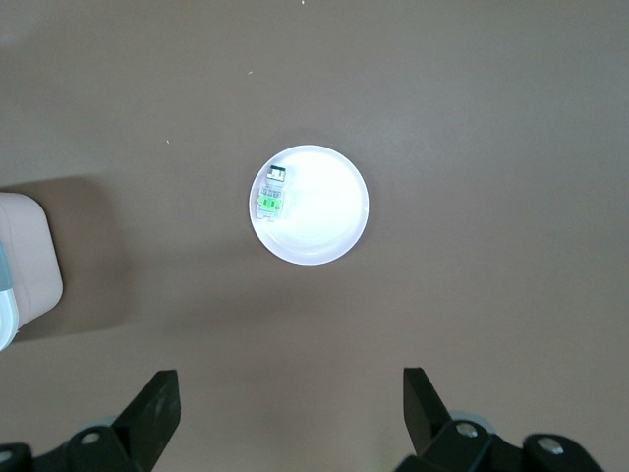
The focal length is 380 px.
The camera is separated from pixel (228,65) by 22.8 in.
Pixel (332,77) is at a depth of 22.8 in.
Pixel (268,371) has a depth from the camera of 25.5 in.
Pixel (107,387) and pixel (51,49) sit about 22.0 in from each other.
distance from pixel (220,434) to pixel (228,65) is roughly 24.3 in
